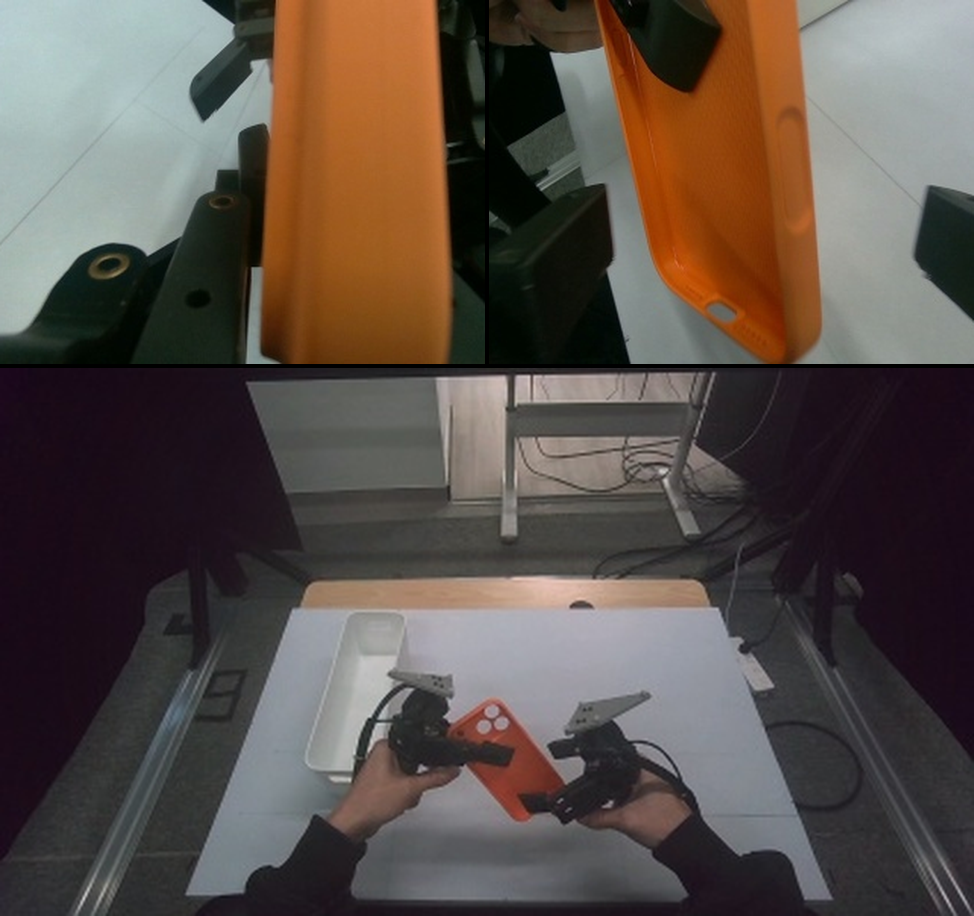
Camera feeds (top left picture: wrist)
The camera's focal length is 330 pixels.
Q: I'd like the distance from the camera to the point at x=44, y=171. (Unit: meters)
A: Roughly 0.217 m from the viewpoint.
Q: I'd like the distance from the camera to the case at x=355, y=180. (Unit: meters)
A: Roughly 0.050 m from the viewpoint.
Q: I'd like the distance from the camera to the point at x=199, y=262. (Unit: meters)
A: Roughly 0.064 m from the viewpoint.
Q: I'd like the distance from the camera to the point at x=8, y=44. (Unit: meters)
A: Roughly 0.254 m from the viewpoint.
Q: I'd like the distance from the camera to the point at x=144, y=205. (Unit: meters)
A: Roughly 0.243 m from the viewpoint.
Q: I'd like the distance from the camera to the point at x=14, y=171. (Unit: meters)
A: Roughly 0.208 m from the viewpoint.
